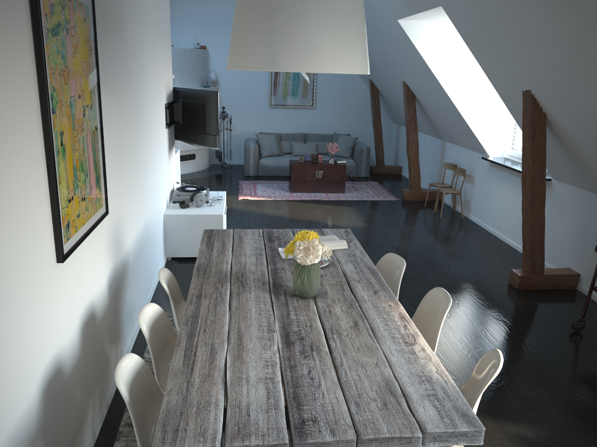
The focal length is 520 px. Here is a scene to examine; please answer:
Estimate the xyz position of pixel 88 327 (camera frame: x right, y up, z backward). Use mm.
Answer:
(-1097, -544, -2705)

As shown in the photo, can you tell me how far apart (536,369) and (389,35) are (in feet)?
16.0

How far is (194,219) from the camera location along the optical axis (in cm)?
535

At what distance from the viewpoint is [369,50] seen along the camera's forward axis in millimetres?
8439

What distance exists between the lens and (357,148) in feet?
32.9

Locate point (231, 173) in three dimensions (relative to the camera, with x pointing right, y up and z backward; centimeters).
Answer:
(-131, 97, -1008)

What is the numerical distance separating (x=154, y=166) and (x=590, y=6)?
3.56 m

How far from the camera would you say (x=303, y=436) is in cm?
173

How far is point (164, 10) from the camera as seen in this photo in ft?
17.5

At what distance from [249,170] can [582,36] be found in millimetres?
7088

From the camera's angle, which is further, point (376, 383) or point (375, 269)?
point (375, 269)

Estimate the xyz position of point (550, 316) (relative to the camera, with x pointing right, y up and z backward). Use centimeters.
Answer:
(217, -80, -445)

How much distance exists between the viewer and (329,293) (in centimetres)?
285

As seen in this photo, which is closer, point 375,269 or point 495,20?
point 375,269

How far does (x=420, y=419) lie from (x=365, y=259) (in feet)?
5.30

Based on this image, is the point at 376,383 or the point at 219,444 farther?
the point at 376,383

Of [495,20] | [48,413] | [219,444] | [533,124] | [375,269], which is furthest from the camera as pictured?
[533,124]

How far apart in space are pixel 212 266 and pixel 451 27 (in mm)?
4750

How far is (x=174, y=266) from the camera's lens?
528 centimetres

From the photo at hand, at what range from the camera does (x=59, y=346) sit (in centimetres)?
226

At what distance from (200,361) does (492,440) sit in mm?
1796

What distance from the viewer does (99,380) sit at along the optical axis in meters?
2.91

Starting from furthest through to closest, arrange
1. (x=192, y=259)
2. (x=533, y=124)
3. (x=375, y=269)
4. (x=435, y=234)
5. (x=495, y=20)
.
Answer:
(x=435, y=234) > (x=192, y=259) > (x=533, y=124) > (x=495, y=20) > (x=375, y=269)
